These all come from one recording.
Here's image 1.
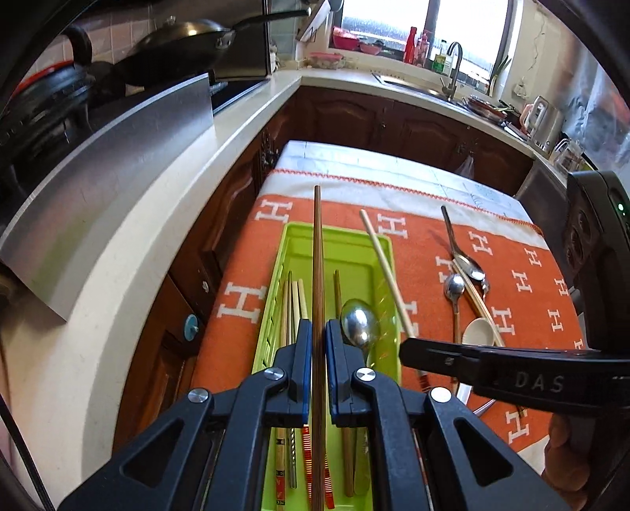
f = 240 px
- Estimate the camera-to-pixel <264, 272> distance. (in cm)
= 27.4
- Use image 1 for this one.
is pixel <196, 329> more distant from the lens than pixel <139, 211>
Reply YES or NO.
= YES
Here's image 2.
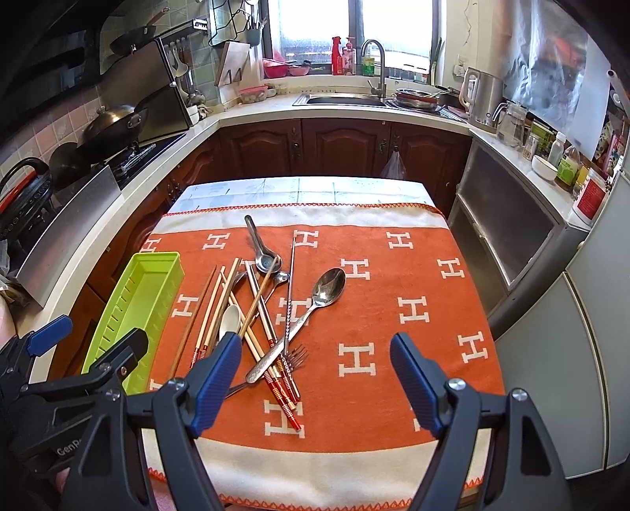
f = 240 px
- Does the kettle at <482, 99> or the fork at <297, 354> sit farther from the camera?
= kettle
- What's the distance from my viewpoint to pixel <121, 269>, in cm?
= 43.2
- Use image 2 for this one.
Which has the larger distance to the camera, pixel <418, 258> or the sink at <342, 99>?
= sink at <342, 99>
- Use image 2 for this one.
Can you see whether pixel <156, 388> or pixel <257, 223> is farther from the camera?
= pixel <257, 223>
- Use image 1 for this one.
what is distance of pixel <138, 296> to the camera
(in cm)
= 15.2
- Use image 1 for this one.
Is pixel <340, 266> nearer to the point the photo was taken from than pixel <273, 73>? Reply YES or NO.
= YES
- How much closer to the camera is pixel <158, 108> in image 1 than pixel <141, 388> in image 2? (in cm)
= 5.9
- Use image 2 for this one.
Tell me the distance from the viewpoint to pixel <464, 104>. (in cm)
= 84.4
